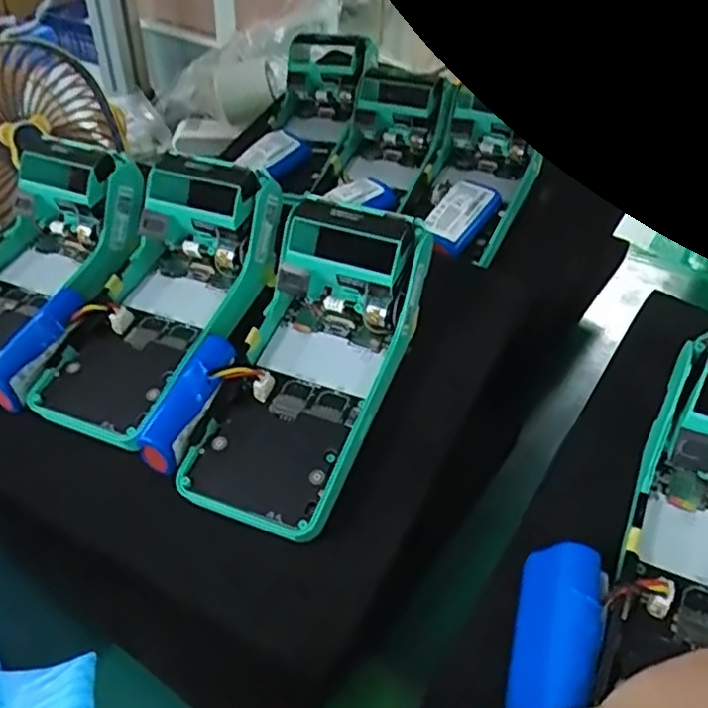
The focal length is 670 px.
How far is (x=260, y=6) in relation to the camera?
788 millimetres

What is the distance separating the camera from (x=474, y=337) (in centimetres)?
38.5

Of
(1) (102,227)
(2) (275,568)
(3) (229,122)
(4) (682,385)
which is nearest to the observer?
(4) (682,385)

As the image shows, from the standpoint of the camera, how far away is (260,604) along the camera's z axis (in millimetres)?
318

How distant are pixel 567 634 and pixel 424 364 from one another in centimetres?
16.3

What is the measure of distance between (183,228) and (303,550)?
0.199 meters

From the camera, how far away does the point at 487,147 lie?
0.531 m

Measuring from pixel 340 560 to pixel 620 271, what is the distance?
0.401m

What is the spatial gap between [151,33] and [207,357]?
709 mm

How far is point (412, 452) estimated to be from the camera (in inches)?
13.45

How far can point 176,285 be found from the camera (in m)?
0.407

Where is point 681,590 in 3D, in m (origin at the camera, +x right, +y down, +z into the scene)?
(0.129, 0.093, 0.264)

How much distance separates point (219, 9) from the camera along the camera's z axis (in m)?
0.761

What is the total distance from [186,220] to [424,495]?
20.8 cm

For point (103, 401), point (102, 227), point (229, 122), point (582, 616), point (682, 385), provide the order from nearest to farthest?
1. point (582, 616)
2. point (682, 385)
3. point (103, 401)
4. point (102, 227)
5. point (229, 122)

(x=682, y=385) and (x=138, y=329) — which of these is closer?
(x=682, y=385)

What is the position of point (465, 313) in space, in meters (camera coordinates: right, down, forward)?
(0.067, -0.024, 0.402)

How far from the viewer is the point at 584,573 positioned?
255 millimetres

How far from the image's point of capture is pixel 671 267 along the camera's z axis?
1.996 ft

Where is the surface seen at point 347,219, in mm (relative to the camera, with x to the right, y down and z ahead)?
(-3, -70, 348)

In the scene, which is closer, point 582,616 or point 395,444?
point 582,616

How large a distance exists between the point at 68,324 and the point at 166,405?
0.085 meters
